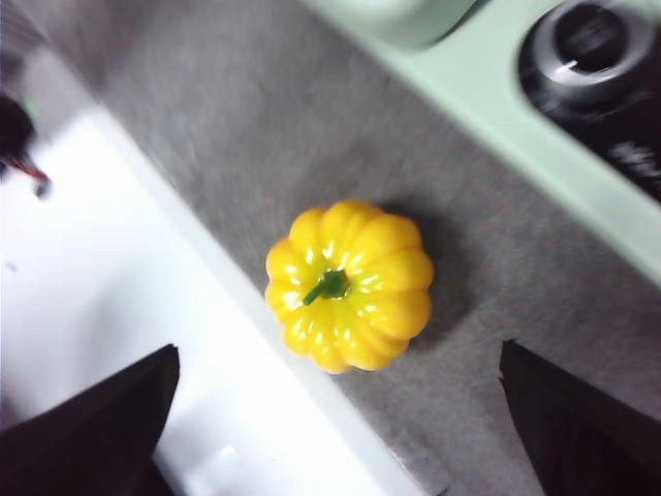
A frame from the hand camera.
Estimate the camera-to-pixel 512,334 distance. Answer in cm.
22.3

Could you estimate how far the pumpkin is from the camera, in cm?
20.7

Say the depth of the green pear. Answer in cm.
can't see any green pear

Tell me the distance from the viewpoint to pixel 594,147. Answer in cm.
16.7

